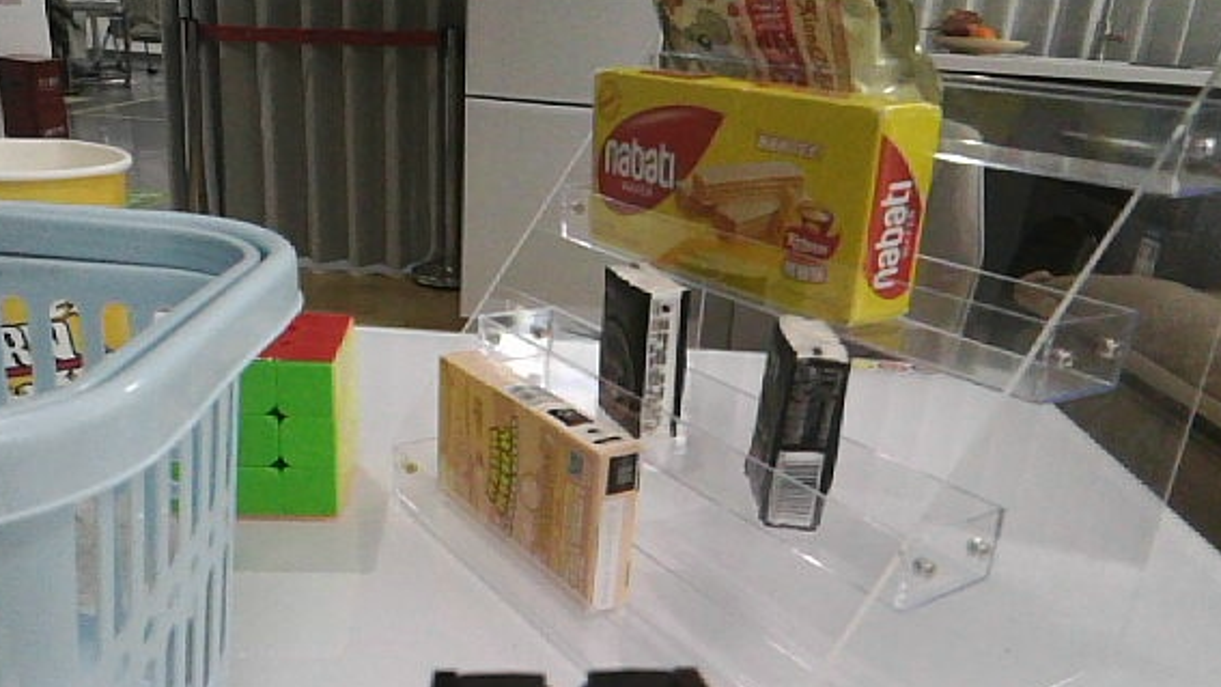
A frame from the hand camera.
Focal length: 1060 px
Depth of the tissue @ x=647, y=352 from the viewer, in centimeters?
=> Estimated at 49.1 cm.
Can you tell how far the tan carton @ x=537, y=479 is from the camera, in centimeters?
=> 50.9 cm.
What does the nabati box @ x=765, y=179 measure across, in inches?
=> Best guess: 3.6 in.
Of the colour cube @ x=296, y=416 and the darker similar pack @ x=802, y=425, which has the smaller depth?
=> The darker similar pack is closest.
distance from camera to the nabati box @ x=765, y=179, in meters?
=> The depth is 0.474 m.
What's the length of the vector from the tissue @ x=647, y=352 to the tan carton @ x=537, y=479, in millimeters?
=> Roughly 80 mm.
